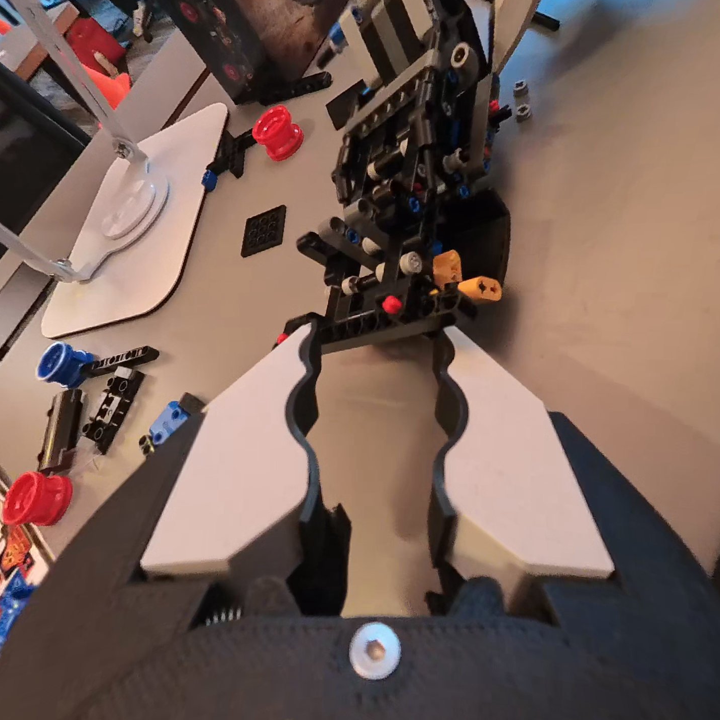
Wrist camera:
The depth offset of the point at 507,169 relative to the point at 237,569 is 141 millimeters.
As the crow flies, the point at 185,374 to the point at 104,454 is 71 millimeters.
The photo places the point at 185,374 at a depth of 257 millimeters.
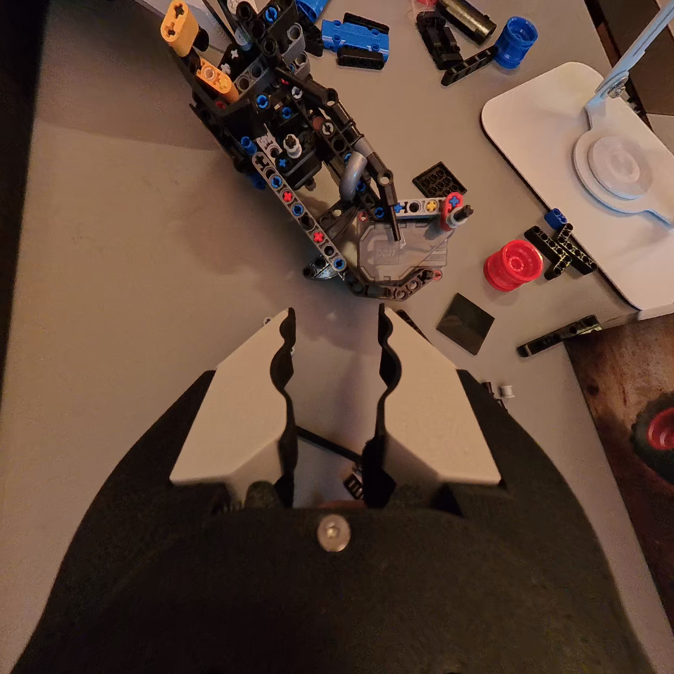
The depth offset of the point at 341,340 relative to the point at 250,434 is 109 millimeters.
As the crow flies, the point at 341,340 to the point at 250,434 is 114 millimeters.
The photo places the point at 356,424 at a depth of 169 millimeters.
